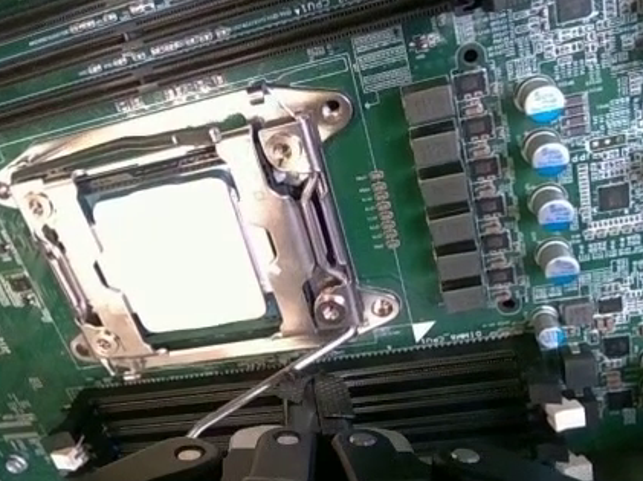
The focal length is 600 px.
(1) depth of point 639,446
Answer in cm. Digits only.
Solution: 18.3
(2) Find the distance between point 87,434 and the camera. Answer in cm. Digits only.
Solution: 18.7
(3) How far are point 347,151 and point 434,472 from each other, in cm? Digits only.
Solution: 7.5
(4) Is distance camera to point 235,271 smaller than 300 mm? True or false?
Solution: True
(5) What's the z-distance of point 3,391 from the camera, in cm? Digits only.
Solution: 19.9
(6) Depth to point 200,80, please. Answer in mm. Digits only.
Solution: 139
